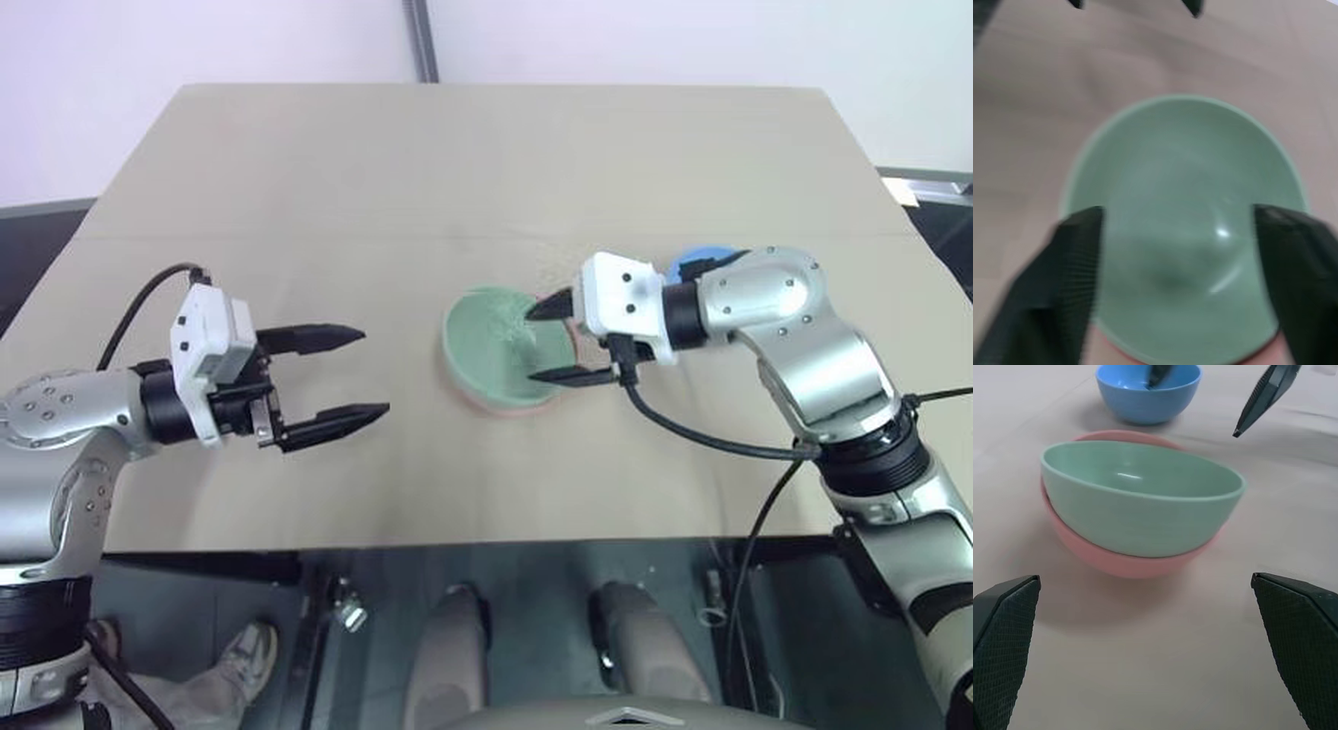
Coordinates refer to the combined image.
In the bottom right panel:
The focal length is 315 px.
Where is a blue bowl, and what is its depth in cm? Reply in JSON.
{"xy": [1148, 391], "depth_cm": 34.5}
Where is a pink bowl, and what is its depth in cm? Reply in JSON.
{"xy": [1120, 555], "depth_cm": 18.5}
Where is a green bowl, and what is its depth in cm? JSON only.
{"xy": [1141, 496], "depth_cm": 15.5}
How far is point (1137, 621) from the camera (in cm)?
20.1
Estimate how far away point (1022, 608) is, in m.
0.084
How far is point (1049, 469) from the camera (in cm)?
17.7
